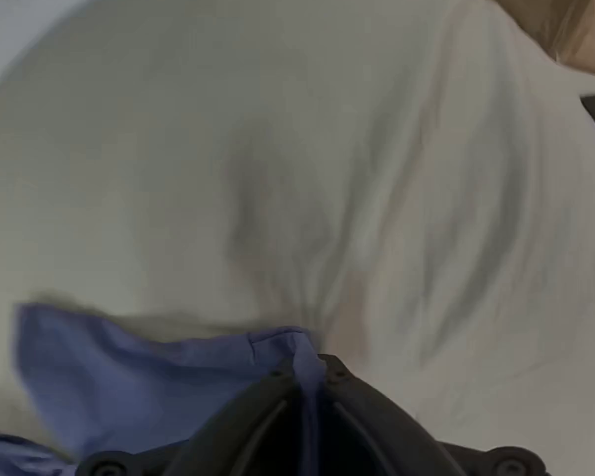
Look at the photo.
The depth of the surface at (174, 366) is 12.7 centimeters.
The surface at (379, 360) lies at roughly 11.2 centimeters from the camera.
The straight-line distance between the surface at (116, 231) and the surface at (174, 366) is 8.5 centimeters.
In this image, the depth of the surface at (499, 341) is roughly 10.7 centimeters.
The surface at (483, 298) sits 11.4 centimeters from the camera.
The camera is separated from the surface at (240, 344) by 12.4 centimeters.
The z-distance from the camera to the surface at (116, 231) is 14.6 centimeters.
